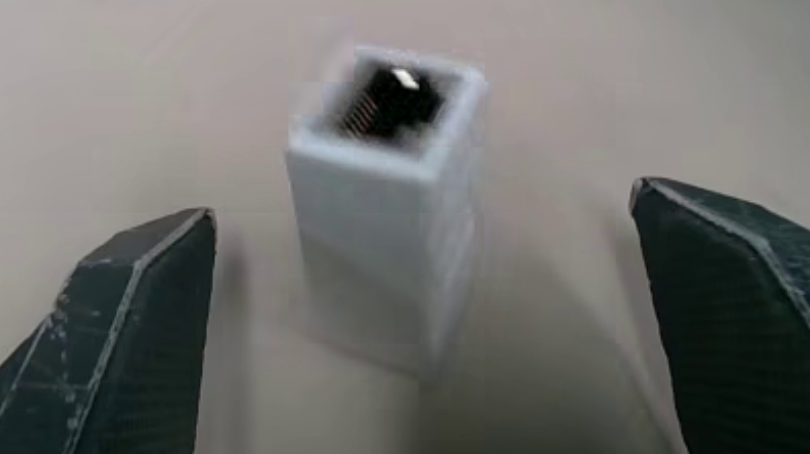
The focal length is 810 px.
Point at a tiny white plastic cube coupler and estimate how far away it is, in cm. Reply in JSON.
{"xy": [383, 160], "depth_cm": 8.5}
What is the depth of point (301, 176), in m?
0.089
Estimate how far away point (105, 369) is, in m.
0.065
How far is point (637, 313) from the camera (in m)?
0.108
